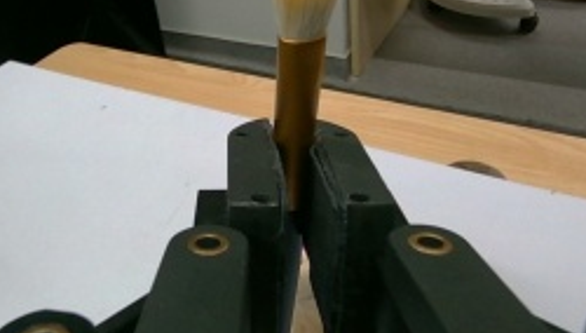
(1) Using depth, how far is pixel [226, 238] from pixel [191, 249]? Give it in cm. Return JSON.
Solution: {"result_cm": 0.5}
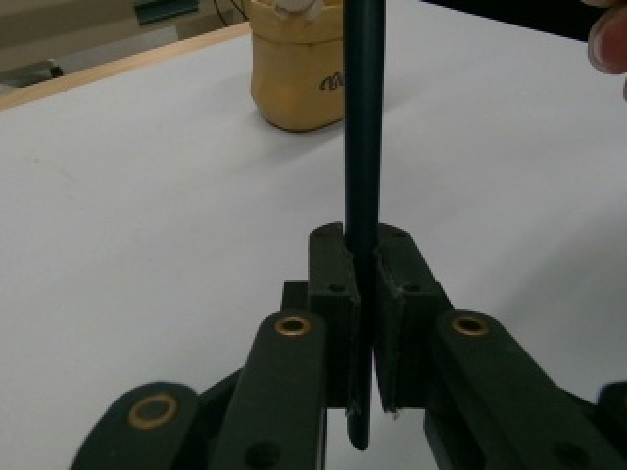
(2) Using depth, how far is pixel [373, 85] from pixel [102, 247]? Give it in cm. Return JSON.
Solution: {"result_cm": 19.0}
